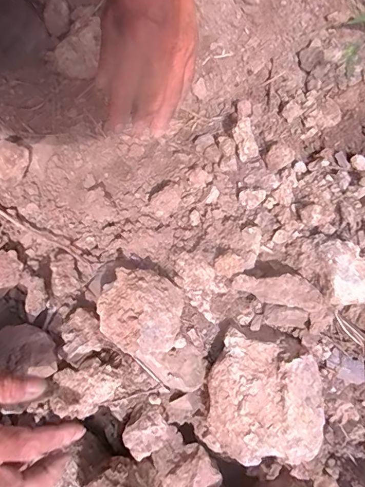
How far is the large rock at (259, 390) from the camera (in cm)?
41.7
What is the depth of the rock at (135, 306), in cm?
41.0
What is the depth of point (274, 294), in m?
0.411
